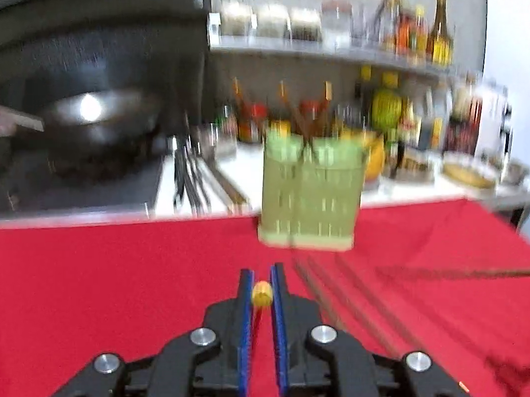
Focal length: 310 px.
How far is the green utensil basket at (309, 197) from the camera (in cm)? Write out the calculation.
Actual size ≈ 13.1 cm
Opposite edges: (263, 188), (360, 197)
Apparent size = sqrt((360 - 263)^2 + (197 - 188)^2) = 97 px
Depth = focal length * actual size / apparent size = 310 * 13.1 / 97 = 41.9 cm
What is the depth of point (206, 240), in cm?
42.6
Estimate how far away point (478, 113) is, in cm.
74.5
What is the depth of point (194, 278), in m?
0.35
